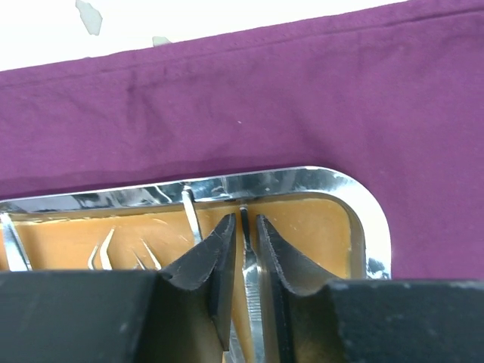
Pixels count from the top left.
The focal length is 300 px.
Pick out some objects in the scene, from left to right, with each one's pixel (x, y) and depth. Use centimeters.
metal tweezers: [17, 259]; 16.1 cm
silver metal instrument: [102, 247]; 16.2 cm
silver metal instrument: [189, 197]; 14.6 cm
silver metal tray: [370, 238]; 14.0 cm
purple cloth: [390, 98]; 13.5 cm

